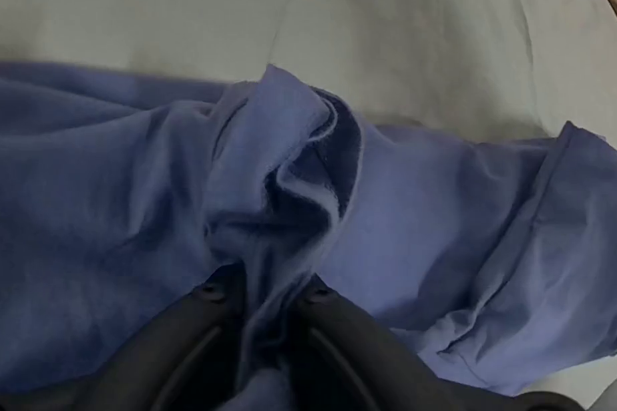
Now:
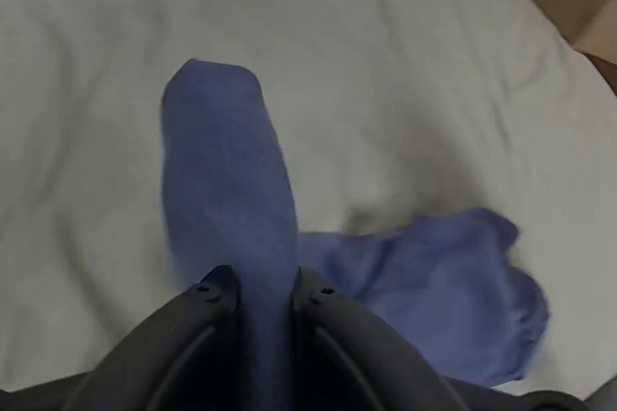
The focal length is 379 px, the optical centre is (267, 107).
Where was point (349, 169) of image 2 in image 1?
[285, 16]
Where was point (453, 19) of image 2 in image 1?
out of view
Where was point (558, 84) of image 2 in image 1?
[582, 8]
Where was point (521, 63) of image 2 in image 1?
out of view
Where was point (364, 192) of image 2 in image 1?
[305, 60]
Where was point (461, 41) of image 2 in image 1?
out of view
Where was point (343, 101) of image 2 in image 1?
out of view
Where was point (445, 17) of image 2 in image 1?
out of view
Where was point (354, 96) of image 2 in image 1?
out of view
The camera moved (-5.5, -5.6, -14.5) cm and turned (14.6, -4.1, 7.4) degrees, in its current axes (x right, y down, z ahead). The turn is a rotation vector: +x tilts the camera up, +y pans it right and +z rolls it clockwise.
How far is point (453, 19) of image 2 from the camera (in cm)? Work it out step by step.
Match in image 1: out of view, so can't triangulate
Depth ≈ 58.1 cm
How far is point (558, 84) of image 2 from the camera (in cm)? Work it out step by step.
Match in image 1: (582, 8)
Lens distortion: too large to triangulate
Depth ≈ 56.0 cm
